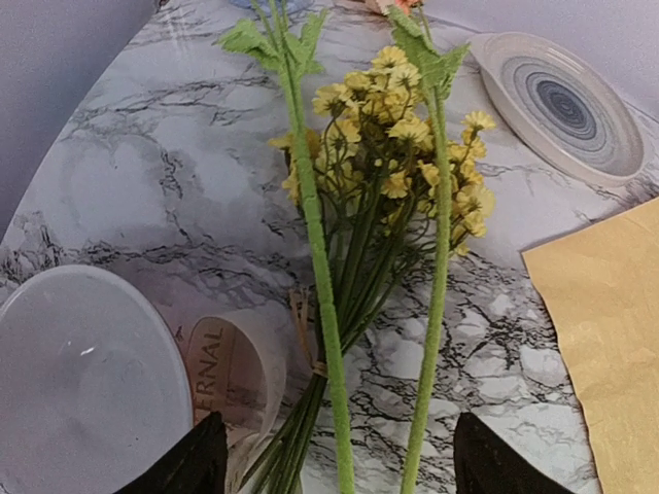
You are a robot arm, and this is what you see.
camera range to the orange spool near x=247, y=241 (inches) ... Not in this picture
